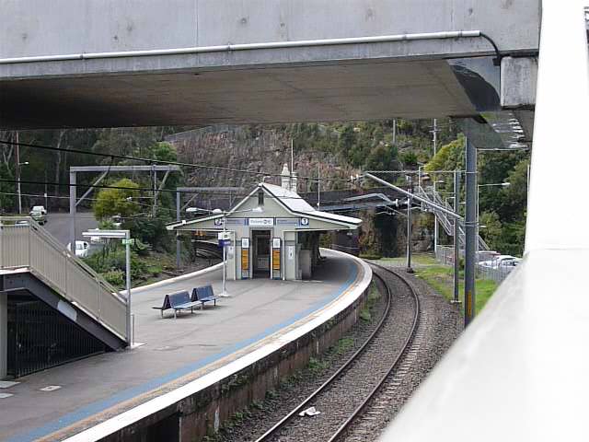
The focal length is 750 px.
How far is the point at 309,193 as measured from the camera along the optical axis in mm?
59406

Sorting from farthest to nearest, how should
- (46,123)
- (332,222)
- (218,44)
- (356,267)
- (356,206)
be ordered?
(356,206)
(356,267)
(332,222)
(46,123)
(218,44)

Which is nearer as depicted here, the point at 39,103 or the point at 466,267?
the point at 39,103

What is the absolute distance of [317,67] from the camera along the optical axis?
7.95 m

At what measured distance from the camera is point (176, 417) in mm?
10109

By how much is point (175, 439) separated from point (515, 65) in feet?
20.9

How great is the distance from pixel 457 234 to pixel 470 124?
13.5 metres

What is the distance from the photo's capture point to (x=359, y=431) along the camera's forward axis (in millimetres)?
11672

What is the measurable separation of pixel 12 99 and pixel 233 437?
588cm

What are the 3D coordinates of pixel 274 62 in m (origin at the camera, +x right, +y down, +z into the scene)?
(-0.20, -1.63, 7.75)

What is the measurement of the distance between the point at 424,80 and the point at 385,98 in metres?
1.50

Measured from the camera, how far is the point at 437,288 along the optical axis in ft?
107

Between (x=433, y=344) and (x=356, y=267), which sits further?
(x=356, y=267)

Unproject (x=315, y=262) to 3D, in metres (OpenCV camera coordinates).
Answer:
(1.04, 2.11, 37.97)

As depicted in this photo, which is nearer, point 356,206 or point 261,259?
point 261,259

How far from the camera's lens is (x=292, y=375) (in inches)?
610

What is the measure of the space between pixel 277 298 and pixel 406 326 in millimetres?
4405

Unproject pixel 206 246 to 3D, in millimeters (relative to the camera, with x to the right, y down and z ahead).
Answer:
(-6343, 1826, 54344)

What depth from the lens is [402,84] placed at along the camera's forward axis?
9.00 meters

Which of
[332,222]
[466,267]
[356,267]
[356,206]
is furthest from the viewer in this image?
[356,206]

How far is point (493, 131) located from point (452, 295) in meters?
20.3

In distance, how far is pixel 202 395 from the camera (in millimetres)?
10867

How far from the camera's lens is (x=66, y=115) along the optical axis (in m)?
11.9
